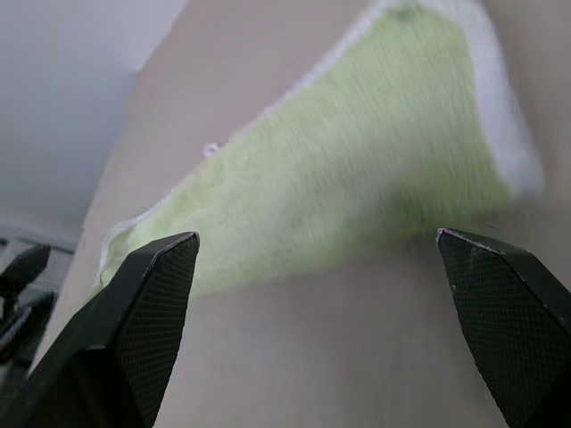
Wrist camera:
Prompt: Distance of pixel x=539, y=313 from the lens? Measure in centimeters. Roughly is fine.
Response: Looking through the camera, pixel x=539, y=313 is about 6 cm away.

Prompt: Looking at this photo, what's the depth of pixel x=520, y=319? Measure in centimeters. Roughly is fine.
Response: Along the camera's viewing axis, pixel x=520, y=319 is 7 cm out.

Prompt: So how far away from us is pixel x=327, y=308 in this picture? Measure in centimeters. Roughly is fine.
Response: The camera is separated from pixel x=327, y=308 by 15 cm.

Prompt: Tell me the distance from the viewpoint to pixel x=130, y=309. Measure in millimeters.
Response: Measured from the camera, pixel x=130, y=309 is 61 mm away.

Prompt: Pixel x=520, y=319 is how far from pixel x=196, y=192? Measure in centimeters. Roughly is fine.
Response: The direct distance between pixel x=196, y=192 and pixel x=520, y=319 works out to 24 cm.

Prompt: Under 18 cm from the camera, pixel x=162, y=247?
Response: Yes

